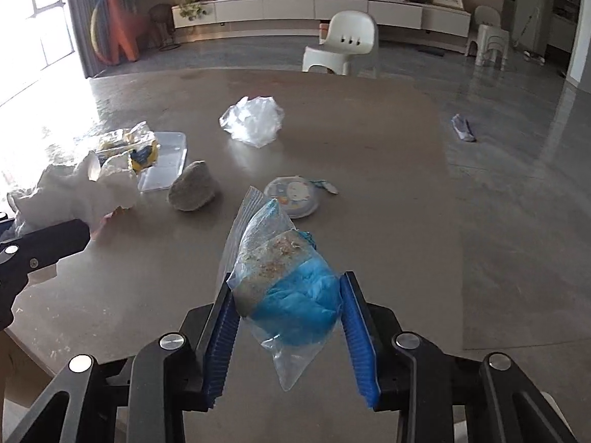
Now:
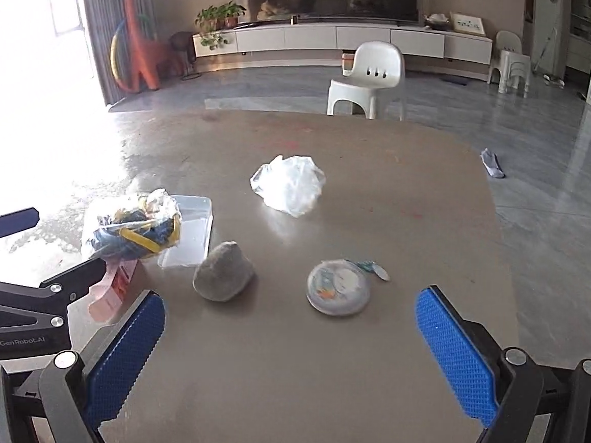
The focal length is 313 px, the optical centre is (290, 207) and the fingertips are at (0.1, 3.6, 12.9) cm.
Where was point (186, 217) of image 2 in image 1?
[164, 151]
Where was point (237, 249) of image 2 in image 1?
[205, 166]
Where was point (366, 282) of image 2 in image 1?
[315, 193]
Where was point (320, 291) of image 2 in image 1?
[275, 199]
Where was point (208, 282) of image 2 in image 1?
[179, 194]
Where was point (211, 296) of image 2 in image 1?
[182, 207]
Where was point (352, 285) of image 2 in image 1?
[302, 194]
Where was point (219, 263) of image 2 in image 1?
[189, 177]
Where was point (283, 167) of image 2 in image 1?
[247, 106]
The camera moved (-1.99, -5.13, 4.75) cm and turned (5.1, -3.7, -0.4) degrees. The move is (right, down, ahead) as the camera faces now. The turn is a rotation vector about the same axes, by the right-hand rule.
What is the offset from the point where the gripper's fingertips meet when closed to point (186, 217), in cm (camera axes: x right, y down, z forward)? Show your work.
Match in image 1: (164, 151)
Lens distortion: too large to triangulate
Estimated depth: about 35.9 cm
Right of the camera: about -12.3 cm
Down from the camera: about 1.2 cm
Offset = (right, down, depth) - fingertips = (-12.3, 1.2, 35.9) - (0.1, 3.6, 12.9) = (-12.4, -2.4, 23.0) cm
Would closing now pinch that exact spot? no
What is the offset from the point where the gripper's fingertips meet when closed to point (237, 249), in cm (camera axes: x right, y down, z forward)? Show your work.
Match in image 1: (205, 166)
Lens distortion: small
Corrected for the turn = (205, 166) rotated by (-5.1, 3.7, 0.4) degrees = (227, 194)
Parallax in y = 194 - 249 = -55 px
Pixels from centre = 194 - 207 = -13 px
Depth = (focal length * move down - pixels from centre * move ahead) / parallax = (313 * (-5.13) - (-13) * 4.75) / (-55) = (-1605.69 - (-61.75)) / (-55) = -1543.94 / (-55) = 28.1 cm
Right of the camera = (x - centre x) * depth / focal length = (237 - 290) * 28.1 / 313 = -4.8 cm
Down from the camera = (y - centre y) * depth / focal length = (249 - 207) * 28.1 / 313 = 3.8 cm
Offset = (right, down, depth) - fingertips = (-4.8, 3.8, 28.1) - (0.1, 3.6, 12.9) = (-4.9, 0.2, 15.2) cm
Would closing now pinch that exact spot? no
